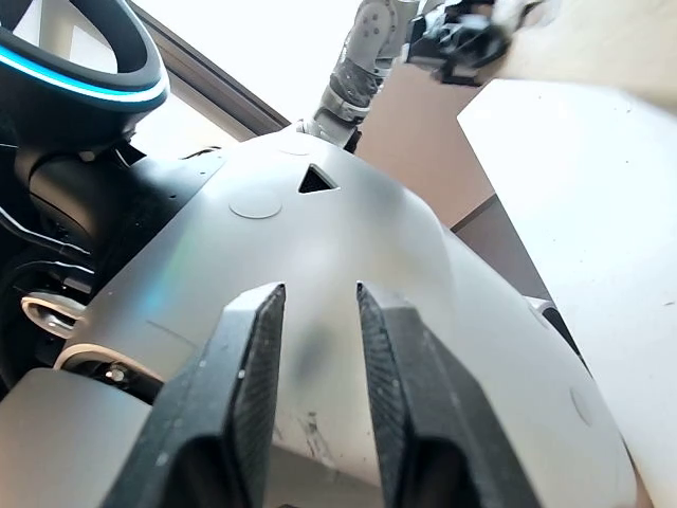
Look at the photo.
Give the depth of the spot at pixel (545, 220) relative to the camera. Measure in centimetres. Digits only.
40.4
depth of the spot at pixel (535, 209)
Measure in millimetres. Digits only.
428
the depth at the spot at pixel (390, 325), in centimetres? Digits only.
7.3
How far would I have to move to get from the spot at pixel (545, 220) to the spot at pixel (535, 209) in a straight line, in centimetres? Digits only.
3.1
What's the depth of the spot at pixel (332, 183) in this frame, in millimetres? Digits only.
191
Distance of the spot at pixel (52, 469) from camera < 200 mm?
Yes
